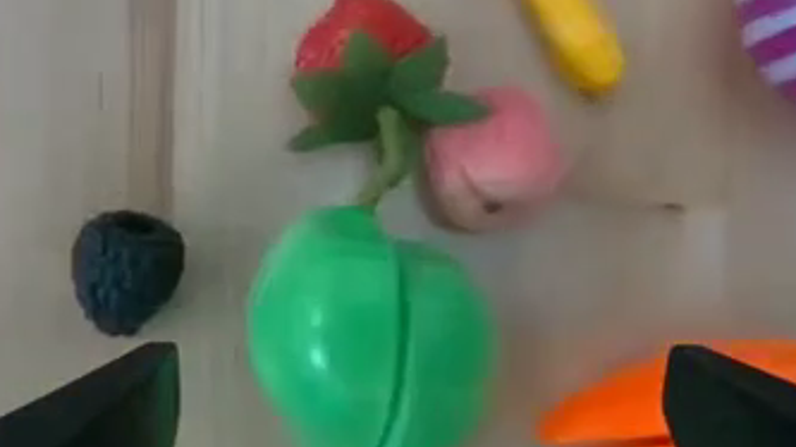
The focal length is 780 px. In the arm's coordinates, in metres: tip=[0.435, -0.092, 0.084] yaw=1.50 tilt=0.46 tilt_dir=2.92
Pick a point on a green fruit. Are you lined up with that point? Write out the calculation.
Green fruit: pixel (369, 359)
Spot straight below the gripper: (404, 368)
Error right in the image ≈ -0.006 m
Error up in the image ≈ 0.002 m
Image right, in the arm's axes = (cos(yaw), sin(yaw)) = (cos(1.50), sin(1.50)) = (0.071, 0.997)
Image up, in the arm's axes = (-sin(yaw), cos(yaw)) = (-0.997, 0.071)
Move = error right × image right + error up × image up = -0.006 × (0.071, 0.997) + 0.002 × (-0.997, 0.071) = (-0.002, -0.006) m
Goal = tip + move = (0.435, -0.092) + (-0.002, -0.006) = (0.433, -0.098) m
Length of the move = √((-0.002)² + (-0.006)²) = 0.006 m
Lined up (within 0.02 m)? 0.006 < 0.02, so yes
